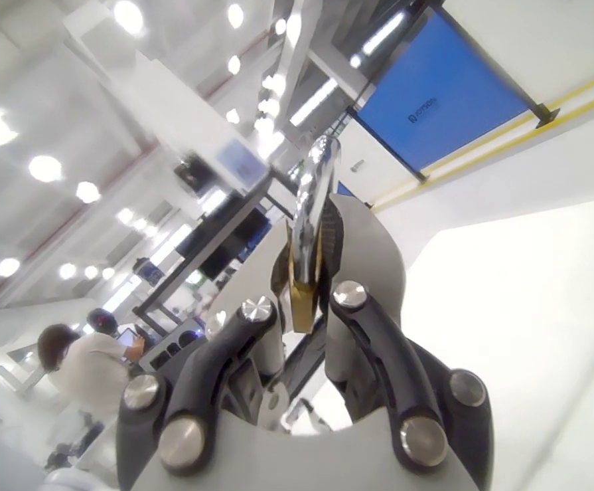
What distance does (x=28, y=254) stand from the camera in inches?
151.08

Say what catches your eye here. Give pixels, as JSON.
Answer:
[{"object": "lock", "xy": [300, 295]}, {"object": "mirror-bright chrome shackle", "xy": [319, 174]}]

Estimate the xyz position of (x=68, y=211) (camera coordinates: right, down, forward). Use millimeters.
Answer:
(-2749, -407, 3867)

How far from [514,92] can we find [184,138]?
244.4 cm

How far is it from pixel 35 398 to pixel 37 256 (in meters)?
1.672

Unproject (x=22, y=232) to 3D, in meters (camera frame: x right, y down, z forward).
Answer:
(-3.016, -0.136, 3.510)

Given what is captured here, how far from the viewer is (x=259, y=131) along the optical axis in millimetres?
5404

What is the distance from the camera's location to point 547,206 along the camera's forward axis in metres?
1.451

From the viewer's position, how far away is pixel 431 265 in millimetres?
657

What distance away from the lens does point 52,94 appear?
2502 millimetres

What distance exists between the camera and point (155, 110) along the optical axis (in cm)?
246.6

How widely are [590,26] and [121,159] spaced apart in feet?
14.471

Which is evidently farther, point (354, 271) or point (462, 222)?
point (462, 222)

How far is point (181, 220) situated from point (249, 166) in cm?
305.6

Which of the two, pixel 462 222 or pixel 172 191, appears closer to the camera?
pixel 462 222

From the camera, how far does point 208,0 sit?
2.860 meters

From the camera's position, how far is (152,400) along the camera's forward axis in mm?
75

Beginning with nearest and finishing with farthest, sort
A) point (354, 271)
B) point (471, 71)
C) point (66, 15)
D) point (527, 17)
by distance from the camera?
point (354, 271) < point (527, 17) < point (66, 15) < point (471, 71)
